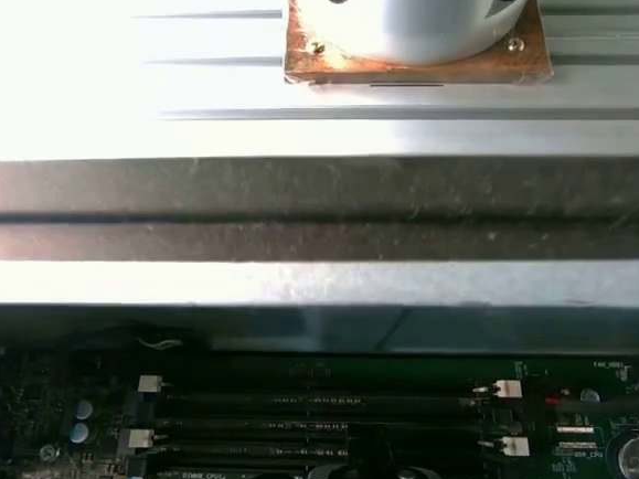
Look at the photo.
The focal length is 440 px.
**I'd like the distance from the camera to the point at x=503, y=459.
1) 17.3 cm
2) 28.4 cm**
1

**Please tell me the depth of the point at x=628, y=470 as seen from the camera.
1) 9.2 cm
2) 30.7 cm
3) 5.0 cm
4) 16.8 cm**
4

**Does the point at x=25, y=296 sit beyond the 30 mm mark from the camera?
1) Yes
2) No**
1

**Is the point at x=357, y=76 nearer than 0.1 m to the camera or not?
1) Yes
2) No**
2

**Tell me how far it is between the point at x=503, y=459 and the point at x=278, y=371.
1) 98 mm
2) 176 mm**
1

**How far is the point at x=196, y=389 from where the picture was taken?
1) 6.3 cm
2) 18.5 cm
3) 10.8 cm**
2

